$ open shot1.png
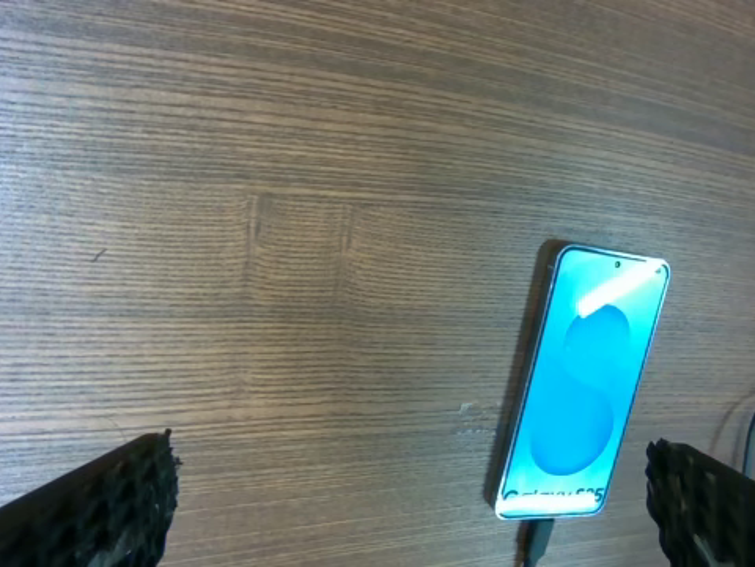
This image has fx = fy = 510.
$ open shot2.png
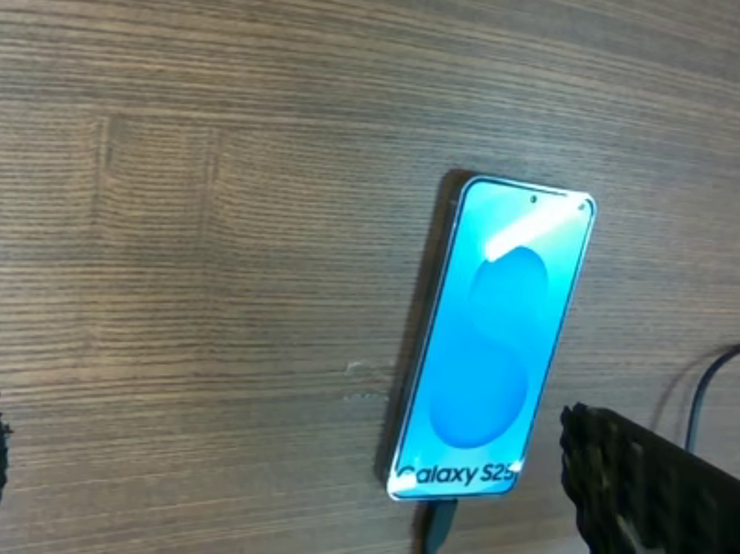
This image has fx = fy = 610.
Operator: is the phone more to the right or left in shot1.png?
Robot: Right
